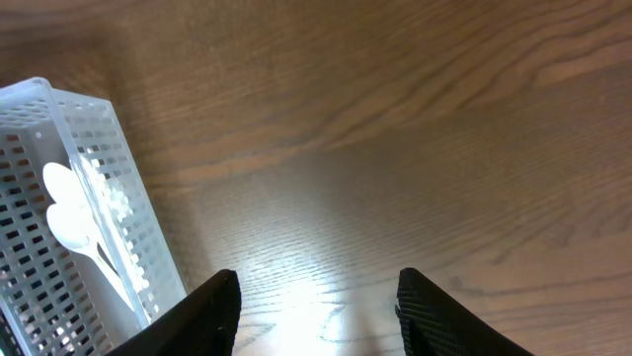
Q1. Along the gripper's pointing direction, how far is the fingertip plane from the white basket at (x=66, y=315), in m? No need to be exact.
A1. 0.17 m

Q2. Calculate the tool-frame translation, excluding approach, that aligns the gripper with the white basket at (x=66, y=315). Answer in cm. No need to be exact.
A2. 26 cm left, 20 cm down

